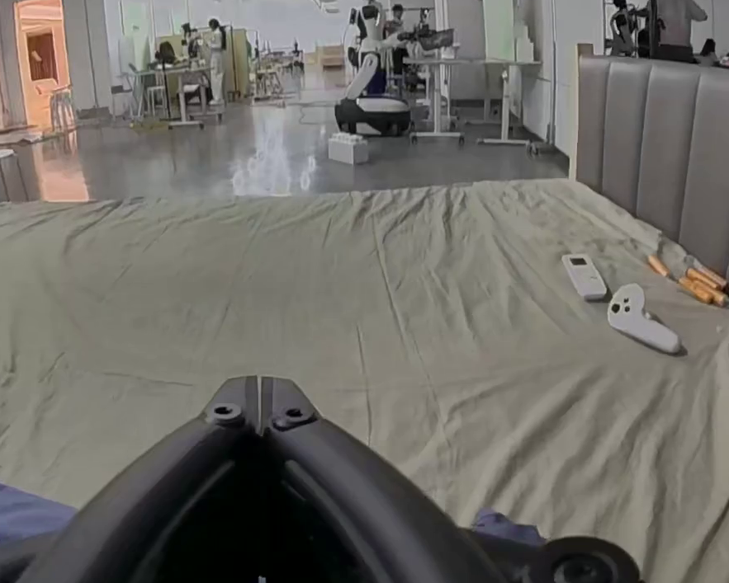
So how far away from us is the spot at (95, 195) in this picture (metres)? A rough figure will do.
3.00 metres.
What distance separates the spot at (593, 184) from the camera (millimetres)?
1151 millimetres.
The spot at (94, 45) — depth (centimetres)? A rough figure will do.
561 centimetres.
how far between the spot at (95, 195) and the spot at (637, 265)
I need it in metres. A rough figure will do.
3.38 metres.
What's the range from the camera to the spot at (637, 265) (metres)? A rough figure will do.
0.80 metres.
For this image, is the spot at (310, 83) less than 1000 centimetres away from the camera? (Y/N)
Y.
